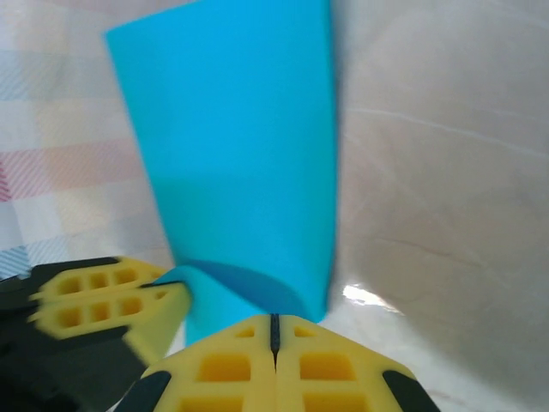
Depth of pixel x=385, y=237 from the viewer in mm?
Pixel x=385, y=237 sits about 89 millimeters away.
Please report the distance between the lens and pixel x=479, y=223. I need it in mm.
I'd say 73 millimeters.
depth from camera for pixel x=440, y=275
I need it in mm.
Looks like 81 millimeters.
